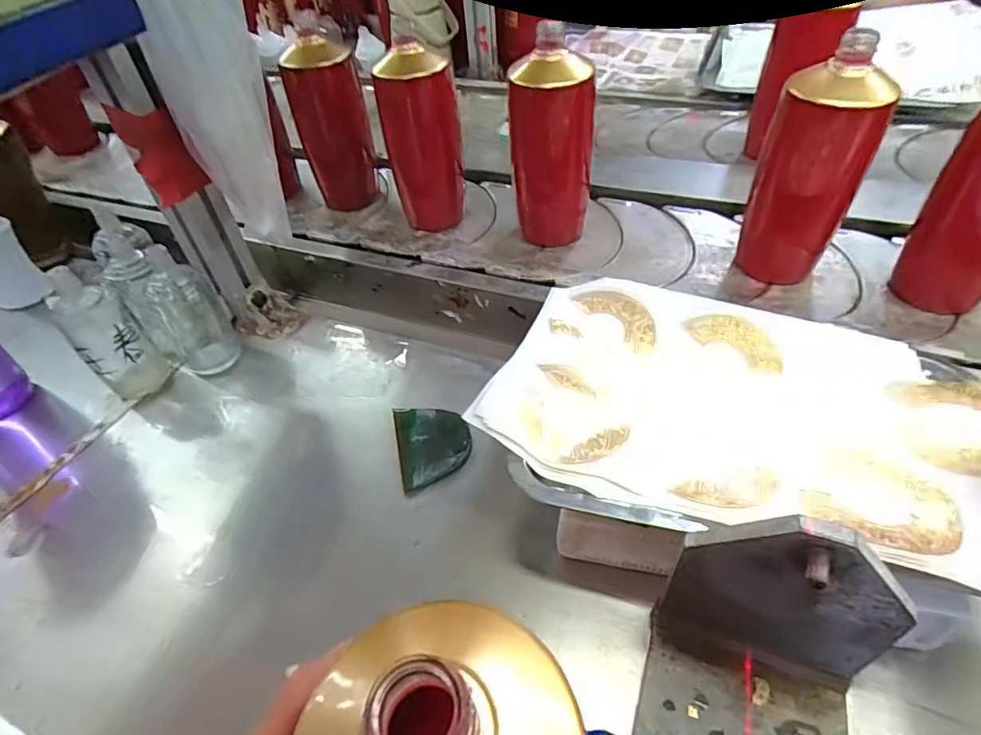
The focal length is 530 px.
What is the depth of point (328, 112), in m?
0.582
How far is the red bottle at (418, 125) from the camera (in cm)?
57.3
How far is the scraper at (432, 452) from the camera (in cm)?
43.1
